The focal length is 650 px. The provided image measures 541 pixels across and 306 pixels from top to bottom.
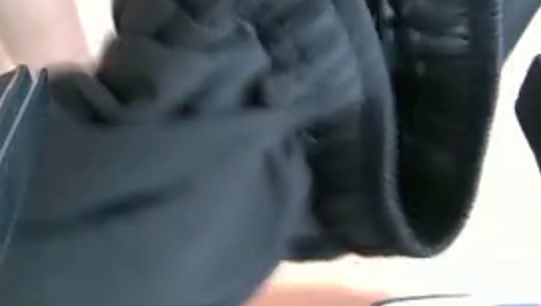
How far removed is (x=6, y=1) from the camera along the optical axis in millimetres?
924

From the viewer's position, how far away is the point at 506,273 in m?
1.34

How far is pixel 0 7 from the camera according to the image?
36.80 inches

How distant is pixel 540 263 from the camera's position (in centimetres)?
135.3

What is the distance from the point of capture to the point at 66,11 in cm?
98.8

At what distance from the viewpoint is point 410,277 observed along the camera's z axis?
1303 millimetres
